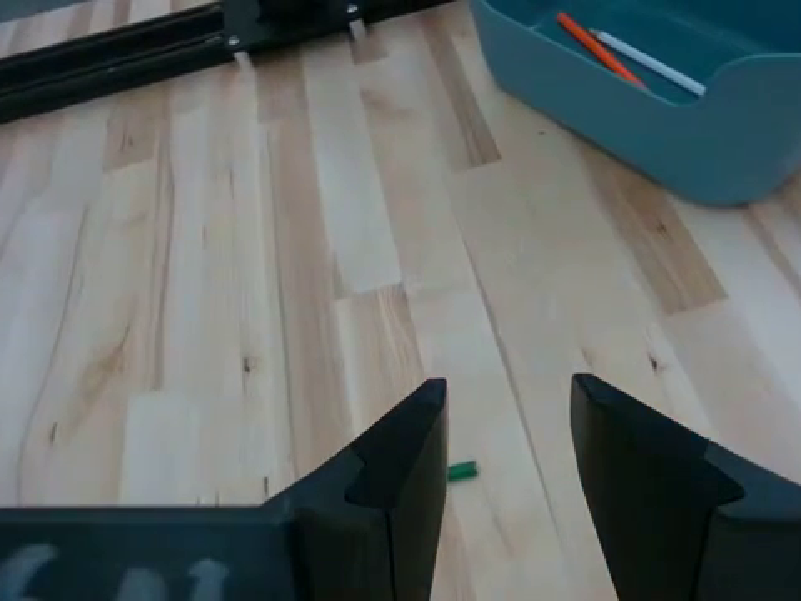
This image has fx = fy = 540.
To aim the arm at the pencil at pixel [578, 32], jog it 88 millimetres to the right and 115 millimetres up.
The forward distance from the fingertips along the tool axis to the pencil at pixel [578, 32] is 392 millimetres.
